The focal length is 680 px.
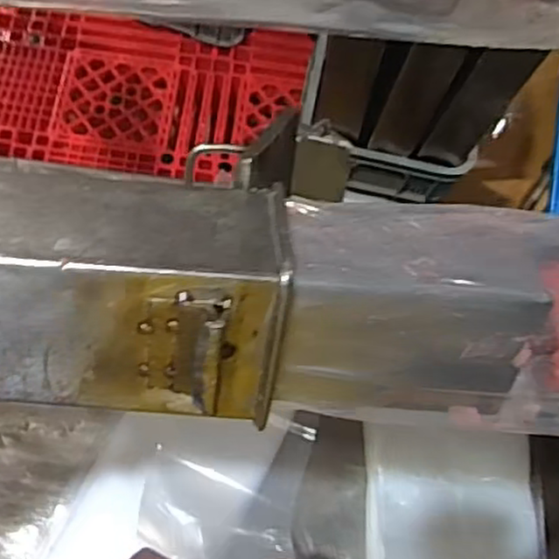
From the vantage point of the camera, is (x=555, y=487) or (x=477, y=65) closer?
(x=555, y=487)

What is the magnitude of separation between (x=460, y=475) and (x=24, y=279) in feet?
2.109

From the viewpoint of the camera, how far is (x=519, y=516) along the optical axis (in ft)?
2.637

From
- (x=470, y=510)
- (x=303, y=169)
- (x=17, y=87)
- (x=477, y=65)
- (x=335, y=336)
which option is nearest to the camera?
(x=335, y=336)

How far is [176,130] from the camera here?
170.3 cm

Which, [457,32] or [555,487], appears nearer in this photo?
[457,32]

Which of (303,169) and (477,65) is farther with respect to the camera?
(477,65)

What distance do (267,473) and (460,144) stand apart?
85.4 cm

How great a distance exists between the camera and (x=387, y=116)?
1360 mm

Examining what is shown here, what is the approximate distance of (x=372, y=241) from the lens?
0.348 m

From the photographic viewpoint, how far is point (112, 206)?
0.344 m

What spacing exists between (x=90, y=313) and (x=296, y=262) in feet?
0.329

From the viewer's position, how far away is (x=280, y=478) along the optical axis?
0.796 metres

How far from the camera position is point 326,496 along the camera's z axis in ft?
2.660

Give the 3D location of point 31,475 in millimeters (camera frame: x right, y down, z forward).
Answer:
(-305, 240, 771)

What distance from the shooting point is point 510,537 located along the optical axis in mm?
792

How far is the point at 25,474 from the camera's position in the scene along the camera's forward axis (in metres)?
0.770

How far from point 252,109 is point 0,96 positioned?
0.626 m

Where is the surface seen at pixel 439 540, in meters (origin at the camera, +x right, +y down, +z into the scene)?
(0.176, 0.297, 0.776)

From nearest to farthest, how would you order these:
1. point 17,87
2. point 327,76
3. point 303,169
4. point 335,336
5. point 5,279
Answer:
point 5,279, point 335,336, point 303,169, point 327,76, point 17,87

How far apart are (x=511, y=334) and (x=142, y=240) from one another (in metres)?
0.178

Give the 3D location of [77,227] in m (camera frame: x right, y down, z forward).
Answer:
(-0.099, -0.025, 0.322)

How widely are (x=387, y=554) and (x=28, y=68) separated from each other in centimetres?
147.1
